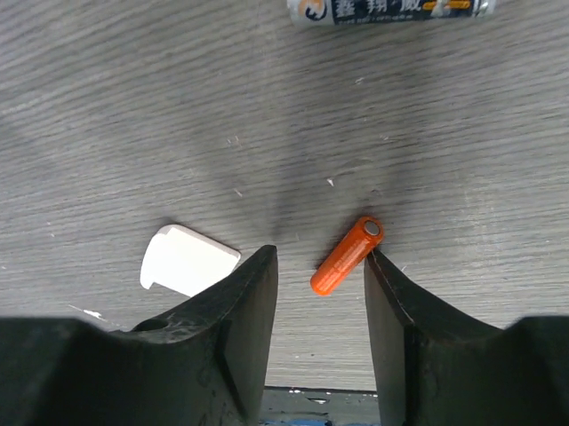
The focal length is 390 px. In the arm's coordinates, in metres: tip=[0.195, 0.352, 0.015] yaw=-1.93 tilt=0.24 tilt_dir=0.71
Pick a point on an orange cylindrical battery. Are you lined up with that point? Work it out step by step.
Orange cylindrical battery: pixel (364, 237)
Spot straight below the gripper: (320, 257)
Offset right in the picture ≈ 0.016 m
Offset up in the picture ≈ 0.016 m
Picture right, in the arm's axes = (cos(yaw), sin(yaw)) = (cos(-1.93), sin(-1.93)) = (-0.352, -0.936)
Picture up, in the arm's axes = (-sin(yaw), cos(yaw)) = (0.936, -0.352)
Move = offset right · picture right + offset up · picture up = 0.016 · (-0.352, -0.936) + 0.016 · (0.936, -0.352) = (0.009, -0.021) m
Goal = tip + move = (0.195, 0.352) + (0.009, -0.021) = (0.204, 0.331) m
Length of the move = √(0.009² + (-0.021)²) = 0.023 m
Lined up (within 0.02 m)? 0.023 ≥ 0.02, so no
